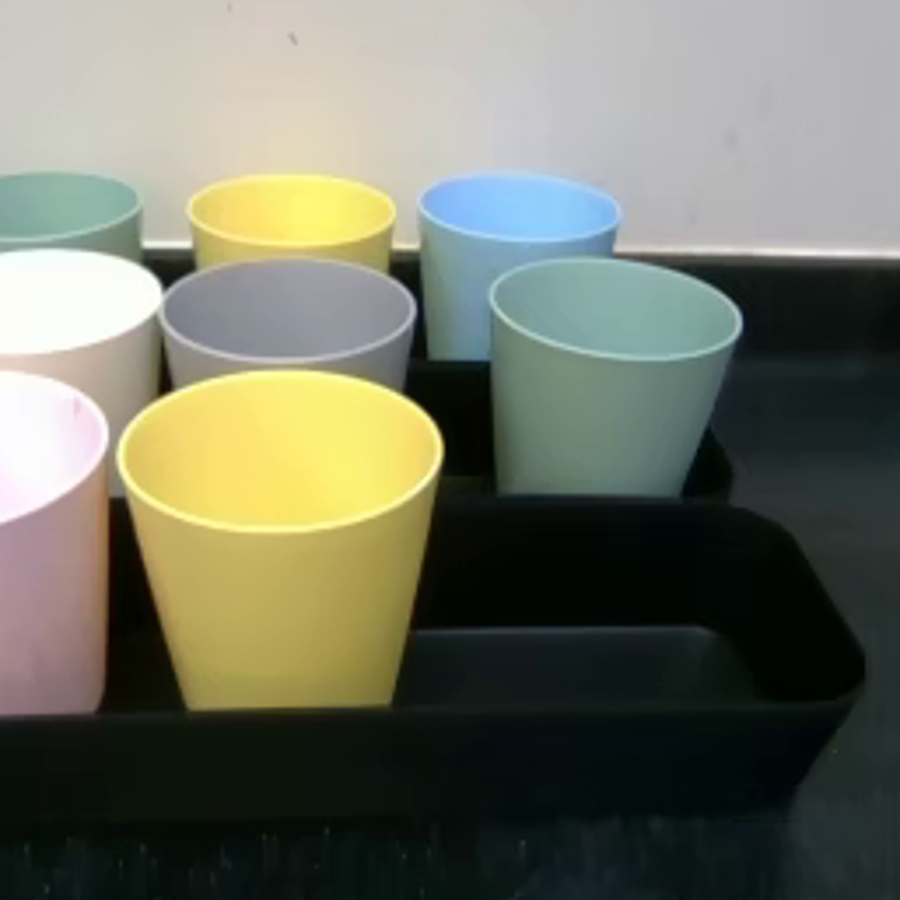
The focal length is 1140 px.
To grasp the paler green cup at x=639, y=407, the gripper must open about 7 cm.
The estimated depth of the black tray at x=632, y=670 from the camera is 35 cm.
